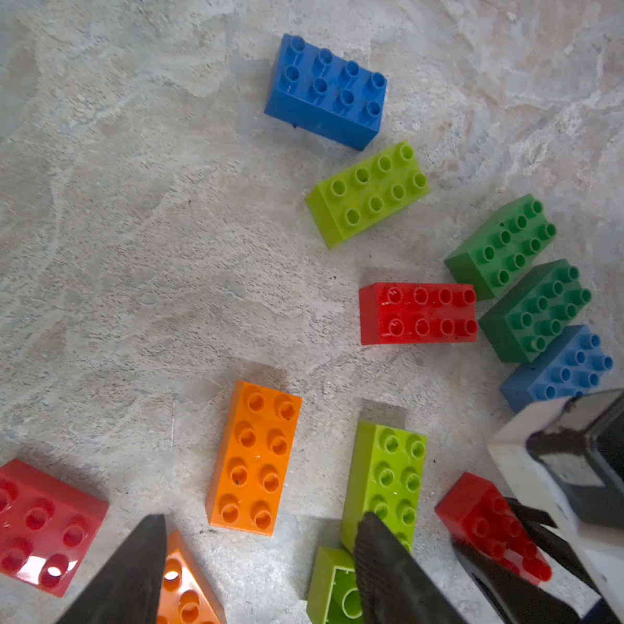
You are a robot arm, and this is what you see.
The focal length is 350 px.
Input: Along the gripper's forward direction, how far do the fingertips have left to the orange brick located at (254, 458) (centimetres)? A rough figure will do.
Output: 6cm from the fingertips.
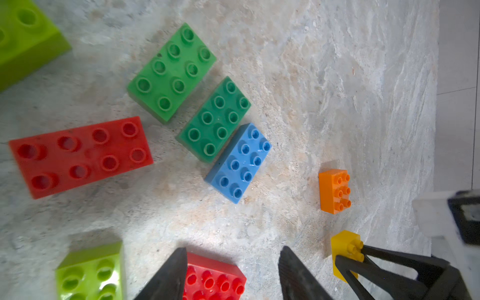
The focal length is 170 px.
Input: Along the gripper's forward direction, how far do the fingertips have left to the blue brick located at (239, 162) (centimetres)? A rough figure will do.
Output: 6cm from the fingertips.
